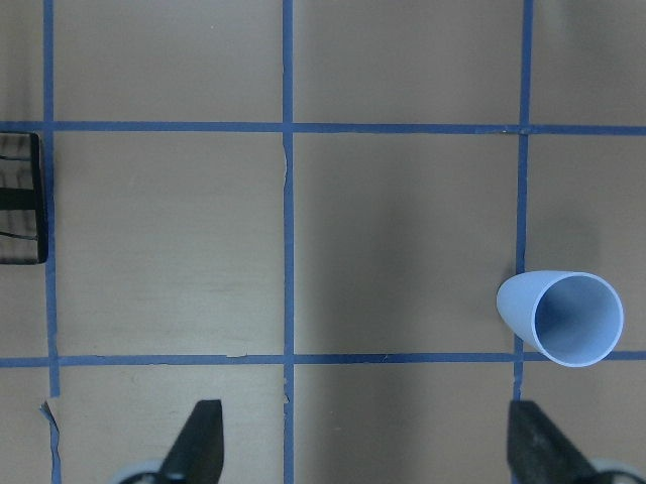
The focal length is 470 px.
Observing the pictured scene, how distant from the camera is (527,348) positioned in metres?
0.495

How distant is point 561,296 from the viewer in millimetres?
461

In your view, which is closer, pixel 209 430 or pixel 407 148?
pixel 209 430

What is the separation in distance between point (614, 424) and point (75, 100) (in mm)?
657

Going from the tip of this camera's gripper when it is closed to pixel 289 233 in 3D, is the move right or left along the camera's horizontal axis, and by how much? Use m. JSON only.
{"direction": "left", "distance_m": 0.050}

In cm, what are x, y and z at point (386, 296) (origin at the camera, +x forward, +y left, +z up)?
(48.9, -6.3, -5.5)

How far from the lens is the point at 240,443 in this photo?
0.490 m

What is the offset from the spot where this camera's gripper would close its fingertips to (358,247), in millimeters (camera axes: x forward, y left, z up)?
(325, -22, 54)

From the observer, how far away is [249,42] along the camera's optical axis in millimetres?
474

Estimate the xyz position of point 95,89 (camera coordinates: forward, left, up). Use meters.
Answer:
(0.471, 0.232, 0.156)

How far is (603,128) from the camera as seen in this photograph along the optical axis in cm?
48.8

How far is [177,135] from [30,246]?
7.29 inches

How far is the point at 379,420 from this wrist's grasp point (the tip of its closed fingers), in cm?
36.0

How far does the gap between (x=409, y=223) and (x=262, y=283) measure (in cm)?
16.4

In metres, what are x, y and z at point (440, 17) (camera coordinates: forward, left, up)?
(0.479, -0.118, 0.232)

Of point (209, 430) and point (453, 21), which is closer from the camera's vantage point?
point (209, 430)

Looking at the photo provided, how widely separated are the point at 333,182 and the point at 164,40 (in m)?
0.222

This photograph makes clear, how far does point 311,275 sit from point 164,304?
0.154 meters

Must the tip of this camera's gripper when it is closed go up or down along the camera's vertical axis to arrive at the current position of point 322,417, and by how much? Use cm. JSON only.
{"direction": "down", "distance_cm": 12.6}

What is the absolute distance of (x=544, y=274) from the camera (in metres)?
0.414

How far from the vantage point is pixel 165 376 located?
485 millimetres

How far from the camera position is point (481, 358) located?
0.494 meters

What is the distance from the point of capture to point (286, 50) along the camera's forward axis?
1.561 feet
